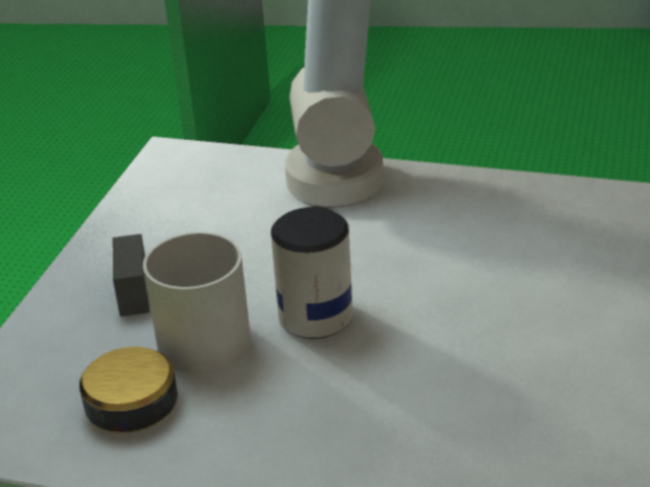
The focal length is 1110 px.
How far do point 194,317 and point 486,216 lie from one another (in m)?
0.391

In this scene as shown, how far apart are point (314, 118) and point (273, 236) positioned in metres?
0.221

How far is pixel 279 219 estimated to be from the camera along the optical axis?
1.058 metres

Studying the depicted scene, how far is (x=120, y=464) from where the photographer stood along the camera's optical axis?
0.956m

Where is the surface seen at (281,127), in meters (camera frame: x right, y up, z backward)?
(-0.115, 0.309, -2.962)

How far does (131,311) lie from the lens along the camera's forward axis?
1.124 m

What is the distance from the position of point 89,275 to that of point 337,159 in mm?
300

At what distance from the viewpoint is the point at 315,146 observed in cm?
123.4

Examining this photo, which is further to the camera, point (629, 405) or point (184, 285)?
point (184, 285)

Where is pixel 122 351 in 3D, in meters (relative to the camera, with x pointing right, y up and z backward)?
(-0.186, -0.099, -1.025)

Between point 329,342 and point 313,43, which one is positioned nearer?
point 329,342

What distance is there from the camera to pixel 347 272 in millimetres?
1059

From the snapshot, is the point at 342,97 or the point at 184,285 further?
the point at 342,97

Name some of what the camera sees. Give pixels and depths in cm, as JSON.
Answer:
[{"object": "can", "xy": [312, 272], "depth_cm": 103.1}, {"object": "mug", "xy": [200, 312], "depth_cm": 100.8}, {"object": "block", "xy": [129, 275], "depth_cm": 110.2}]

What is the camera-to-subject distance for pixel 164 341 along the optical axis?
1042 mm

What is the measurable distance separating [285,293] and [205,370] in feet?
0.343

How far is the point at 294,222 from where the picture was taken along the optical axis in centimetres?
105.2

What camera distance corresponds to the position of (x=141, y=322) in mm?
1117
